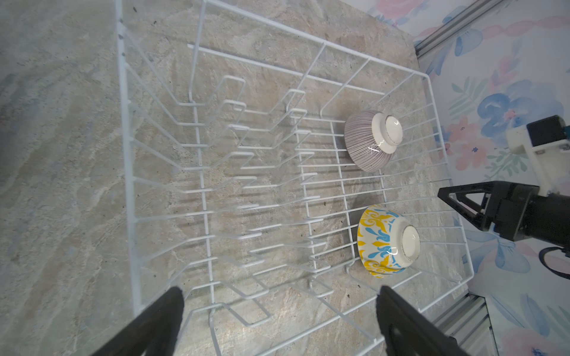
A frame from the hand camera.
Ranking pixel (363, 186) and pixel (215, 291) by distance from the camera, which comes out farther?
pixel (363, 186)

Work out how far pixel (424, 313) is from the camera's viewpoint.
about 440 millimetres

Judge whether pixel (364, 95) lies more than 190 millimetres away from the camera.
yes

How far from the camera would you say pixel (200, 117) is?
about 272 millimetres

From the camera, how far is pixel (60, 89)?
about 209 millimetres

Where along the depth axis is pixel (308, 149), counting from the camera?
about 342 millimetres

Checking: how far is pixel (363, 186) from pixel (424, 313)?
about 306 millimetres

